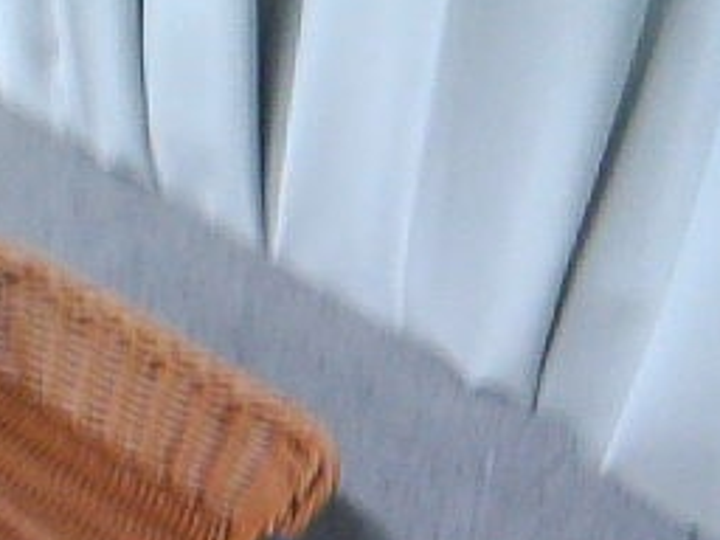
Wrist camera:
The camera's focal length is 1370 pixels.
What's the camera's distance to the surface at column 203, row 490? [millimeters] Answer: Approx. 619 mm
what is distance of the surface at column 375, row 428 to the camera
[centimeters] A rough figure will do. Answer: Approx. 69 cm
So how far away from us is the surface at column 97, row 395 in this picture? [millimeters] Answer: Approx. 641 mm
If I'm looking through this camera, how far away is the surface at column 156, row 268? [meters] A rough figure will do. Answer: Approx. 0.76 m
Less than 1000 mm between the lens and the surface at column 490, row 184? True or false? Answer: True
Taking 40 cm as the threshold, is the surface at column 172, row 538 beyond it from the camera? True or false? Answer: True
